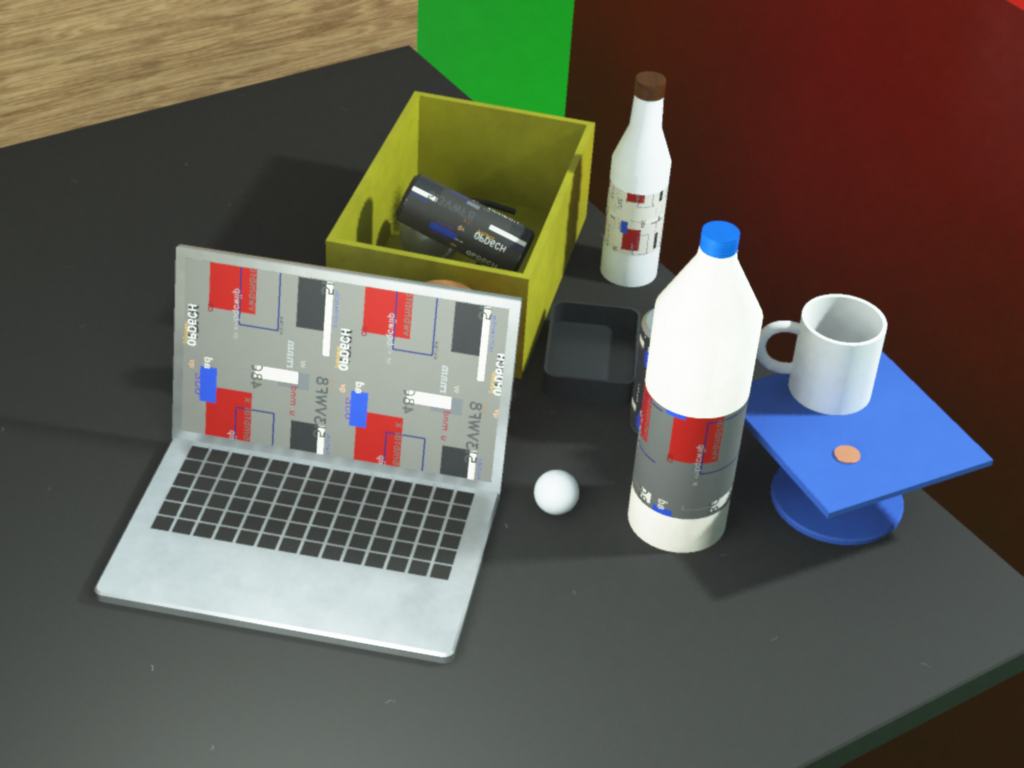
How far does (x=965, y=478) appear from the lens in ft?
6.625

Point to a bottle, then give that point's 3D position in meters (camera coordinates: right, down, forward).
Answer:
(637, 190), at (0.127, -0.195, 1.810)

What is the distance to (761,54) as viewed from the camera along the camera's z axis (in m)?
2.098

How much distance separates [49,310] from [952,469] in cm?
89.4

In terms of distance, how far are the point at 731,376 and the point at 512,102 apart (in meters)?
2.403

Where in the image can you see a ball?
[556, 492]

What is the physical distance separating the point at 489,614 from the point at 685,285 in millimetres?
323

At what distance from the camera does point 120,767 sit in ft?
4.472

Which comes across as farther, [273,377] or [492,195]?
[492,195]

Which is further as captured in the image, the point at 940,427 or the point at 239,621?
the point at 940,427

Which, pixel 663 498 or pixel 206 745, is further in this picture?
pixel 663 498

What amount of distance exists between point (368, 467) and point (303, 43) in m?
0.750

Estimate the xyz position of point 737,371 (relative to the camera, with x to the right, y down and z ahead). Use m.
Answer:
(0.184, -0.010, 1.459)

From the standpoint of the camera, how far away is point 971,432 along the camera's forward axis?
1.987 meters

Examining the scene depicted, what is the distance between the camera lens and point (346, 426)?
1.607m

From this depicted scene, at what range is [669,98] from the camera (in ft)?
7.496

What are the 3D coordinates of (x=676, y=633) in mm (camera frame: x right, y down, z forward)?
(138, 209, 1503)

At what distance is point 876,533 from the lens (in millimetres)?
1600

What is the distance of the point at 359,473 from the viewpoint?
161.8 cm
